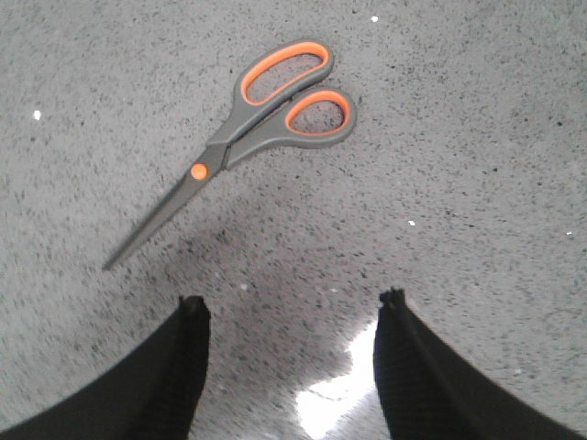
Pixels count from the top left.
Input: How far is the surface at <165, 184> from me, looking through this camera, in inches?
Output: Roughly 11.4 inches
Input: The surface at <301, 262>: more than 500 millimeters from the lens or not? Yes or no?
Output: No
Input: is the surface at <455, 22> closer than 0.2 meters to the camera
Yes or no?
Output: No
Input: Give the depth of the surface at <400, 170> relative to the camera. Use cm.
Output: Roughly 30.1 centimeters
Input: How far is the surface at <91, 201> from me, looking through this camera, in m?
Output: Roughly 0.285 meters
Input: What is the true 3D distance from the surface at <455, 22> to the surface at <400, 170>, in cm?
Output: Roughly 12.2 centimeters
